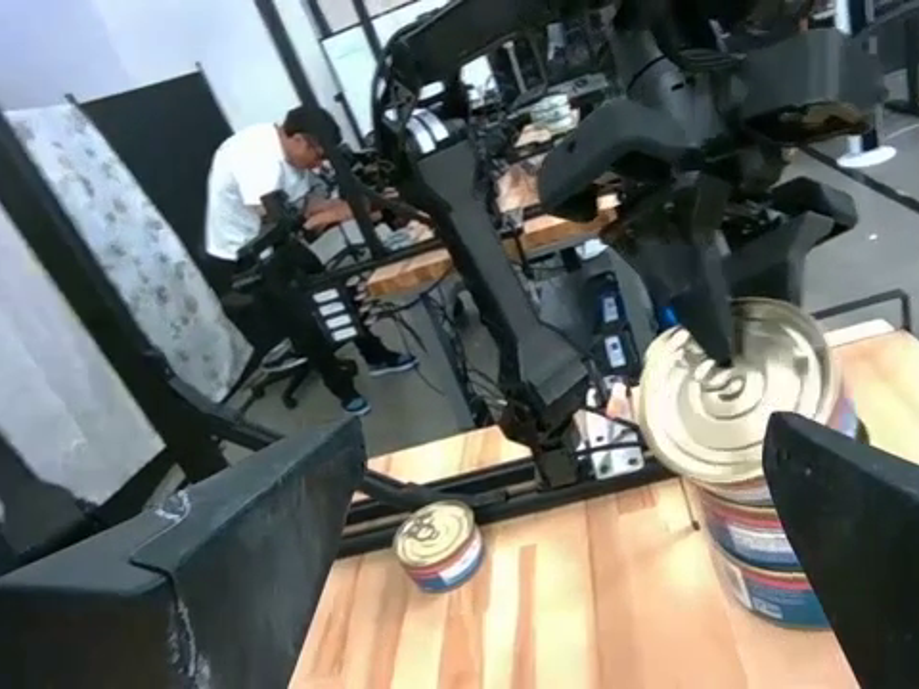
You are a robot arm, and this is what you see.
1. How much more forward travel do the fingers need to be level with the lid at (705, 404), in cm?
16.7 centimetres
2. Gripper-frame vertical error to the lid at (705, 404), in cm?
7.6 centimetres down
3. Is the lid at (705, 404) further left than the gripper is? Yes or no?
No
